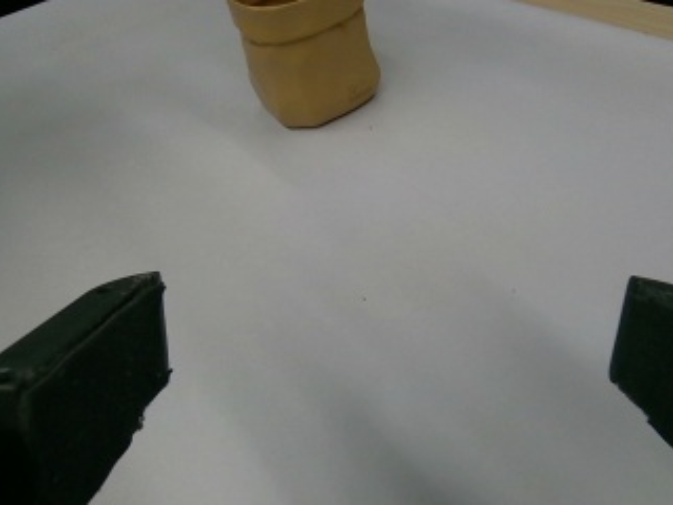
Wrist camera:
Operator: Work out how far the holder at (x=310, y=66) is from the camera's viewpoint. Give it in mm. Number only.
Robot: 262
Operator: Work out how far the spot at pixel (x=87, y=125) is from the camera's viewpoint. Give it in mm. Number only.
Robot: 340
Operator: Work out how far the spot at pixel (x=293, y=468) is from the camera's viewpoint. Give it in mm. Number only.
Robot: 167
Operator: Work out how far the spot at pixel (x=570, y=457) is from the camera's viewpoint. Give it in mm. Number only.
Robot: 154
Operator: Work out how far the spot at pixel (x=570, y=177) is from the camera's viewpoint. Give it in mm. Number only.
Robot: 233
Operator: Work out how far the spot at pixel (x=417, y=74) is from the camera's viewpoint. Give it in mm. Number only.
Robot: 315
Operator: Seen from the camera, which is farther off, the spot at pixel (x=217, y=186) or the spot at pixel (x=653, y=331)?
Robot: spot at pixel (x=217, y=186)
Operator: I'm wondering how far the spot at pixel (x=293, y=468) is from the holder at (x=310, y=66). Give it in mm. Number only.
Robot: 209
